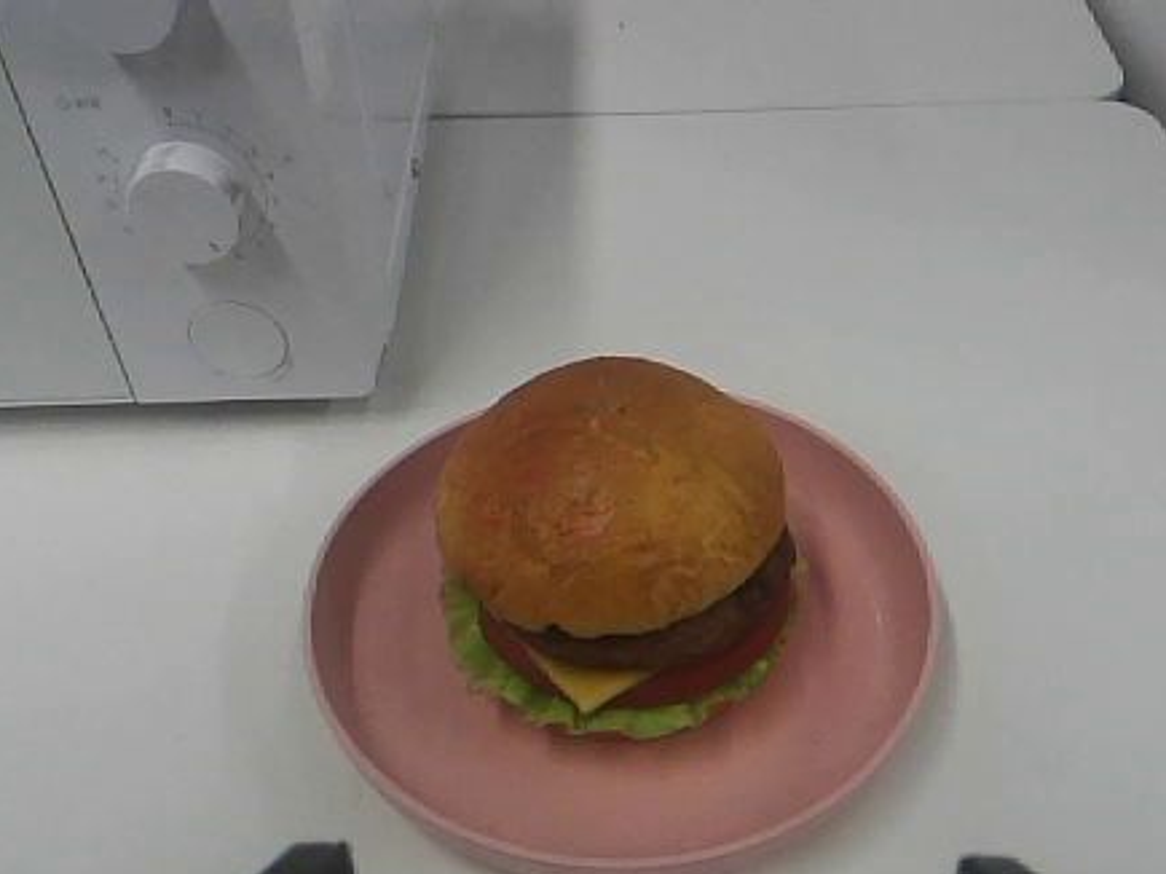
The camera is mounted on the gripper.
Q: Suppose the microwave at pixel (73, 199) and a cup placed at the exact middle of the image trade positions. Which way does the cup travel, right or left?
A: Left
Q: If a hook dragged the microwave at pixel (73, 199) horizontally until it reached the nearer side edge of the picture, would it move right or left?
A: Left
